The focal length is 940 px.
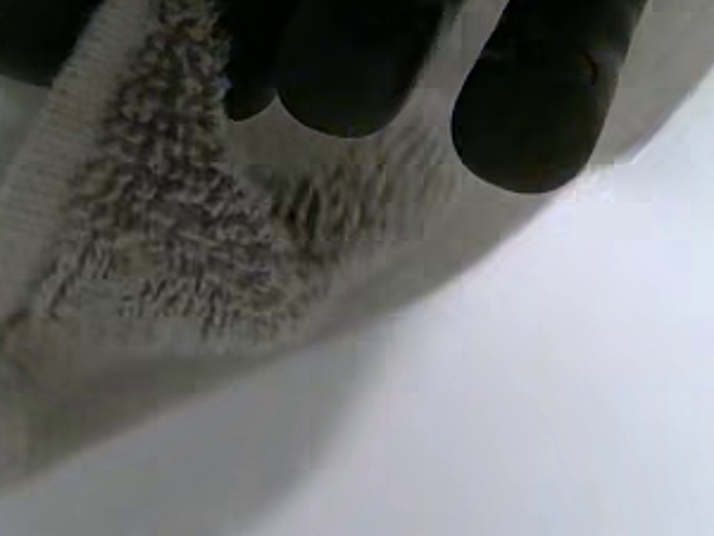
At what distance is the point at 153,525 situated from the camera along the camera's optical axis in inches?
4.89

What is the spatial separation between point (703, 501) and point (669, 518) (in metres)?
0.013

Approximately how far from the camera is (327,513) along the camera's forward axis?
14.5 cm

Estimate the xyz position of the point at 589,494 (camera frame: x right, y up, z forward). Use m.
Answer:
(0.042, -0.041, 0.183)

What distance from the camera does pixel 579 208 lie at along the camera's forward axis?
243 mm

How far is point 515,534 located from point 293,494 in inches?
1.73

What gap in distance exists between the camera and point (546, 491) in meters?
0.177

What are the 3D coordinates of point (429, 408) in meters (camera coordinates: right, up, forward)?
(0.012, -0.024, 0.170)

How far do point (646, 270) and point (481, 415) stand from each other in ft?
0.287

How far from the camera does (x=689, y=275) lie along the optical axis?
258 mm

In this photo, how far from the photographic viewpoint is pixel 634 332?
226 millimetres

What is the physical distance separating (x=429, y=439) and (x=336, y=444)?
21 millimetres

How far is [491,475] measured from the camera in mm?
171

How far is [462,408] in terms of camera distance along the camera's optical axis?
175mm

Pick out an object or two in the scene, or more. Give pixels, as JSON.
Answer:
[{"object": "towel", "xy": [163, 229]}]
